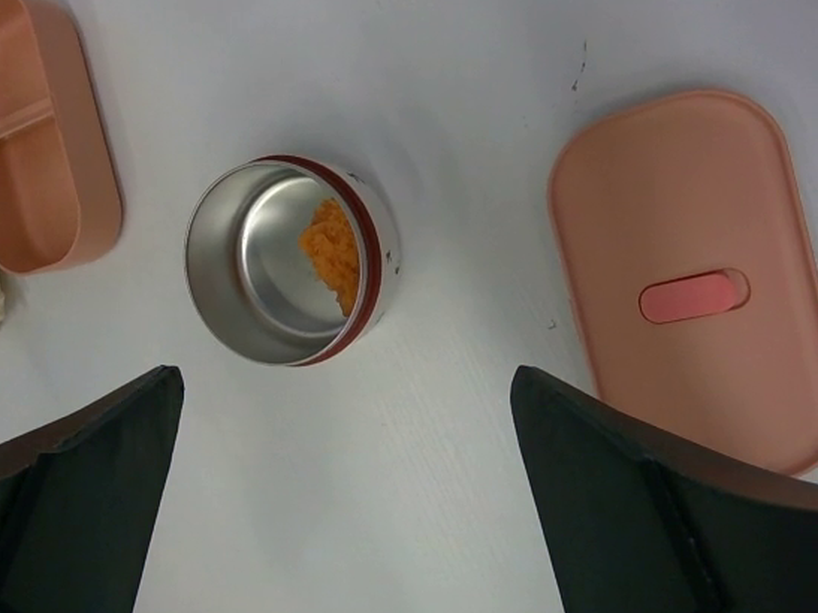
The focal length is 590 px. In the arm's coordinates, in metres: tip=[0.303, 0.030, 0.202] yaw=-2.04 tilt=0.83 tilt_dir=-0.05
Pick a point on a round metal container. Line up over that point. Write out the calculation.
Round metal container: at (260, 298)
Going straight down, the gripper lands at: (491, 296)
Error right in the image: about -0.141 m
Error up in the image: about -0.005 m
Image right, in the arm's axes = (cos(yaw), sin(yaw)) = (cos(-2.04), sin(-2.04)) = (-0.452, -0.892)
Image up, in the arm's axes = (-sin(yaw), cos(yaw)) = (0.892, -0.452)
Move = error right * image right + error up * image up = -0.141 * (-0.452, -0.892) + (-0.005) * (0.892, -0.452) = (0.059, 0.128) m
Target = tip + move = (0.303, 0.030) + (0.059, 0.128) = (0.362, 0.158) m
Distance to move = sqrt(0.059^2 + 0.128^2) = 0.141 m
Lined up before moving (within 0.02 m)? 0.141 >= 0.02, so no
